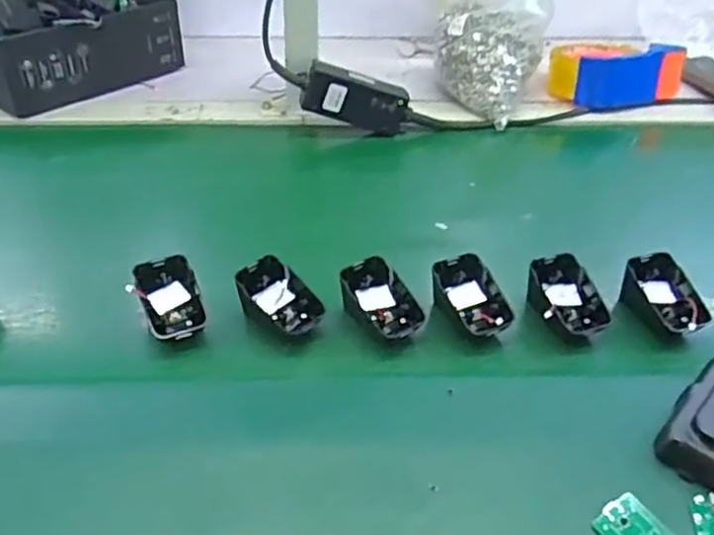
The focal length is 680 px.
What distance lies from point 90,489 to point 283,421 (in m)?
0.128

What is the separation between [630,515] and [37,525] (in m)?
0.351

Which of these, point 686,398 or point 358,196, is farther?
point 358,196

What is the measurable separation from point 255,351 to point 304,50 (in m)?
0.390

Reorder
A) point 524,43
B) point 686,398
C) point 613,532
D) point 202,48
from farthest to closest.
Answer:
point 202,48
point 524,43
point 686,398
point 613,532

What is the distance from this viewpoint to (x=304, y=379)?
490 mm

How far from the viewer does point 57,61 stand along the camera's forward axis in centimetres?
77.6

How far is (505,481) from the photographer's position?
0.429 meters

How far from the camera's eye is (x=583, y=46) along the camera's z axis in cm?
91.2

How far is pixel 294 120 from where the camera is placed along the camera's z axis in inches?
31.61

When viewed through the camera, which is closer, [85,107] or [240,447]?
[240,447]

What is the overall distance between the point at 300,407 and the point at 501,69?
1.695ft

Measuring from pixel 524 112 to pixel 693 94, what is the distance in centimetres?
23.7

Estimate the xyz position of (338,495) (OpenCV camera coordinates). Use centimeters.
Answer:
(-1.2, 14.2, 42.0)

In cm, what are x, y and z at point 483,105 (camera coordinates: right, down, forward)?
(15.0, -19.4, 81.0)

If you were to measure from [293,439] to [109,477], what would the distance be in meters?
0.118

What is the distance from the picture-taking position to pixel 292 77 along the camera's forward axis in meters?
0.742

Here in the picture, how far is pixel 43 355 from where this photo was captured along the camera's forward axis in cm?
51.0

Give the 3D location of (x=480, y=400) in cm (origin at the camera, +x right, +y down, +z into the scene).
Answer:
(8.6, 9.3, 47.7)

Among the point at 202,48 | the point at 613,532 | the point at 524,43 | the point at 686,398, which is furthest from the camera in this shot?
the point at 202,48

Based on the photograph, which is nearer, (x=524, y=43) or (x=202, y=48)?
(x=524, y=43)

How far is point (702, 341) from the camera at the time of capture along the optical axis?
53.5 cm

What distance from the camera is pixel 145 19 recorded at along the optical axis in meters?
0.842
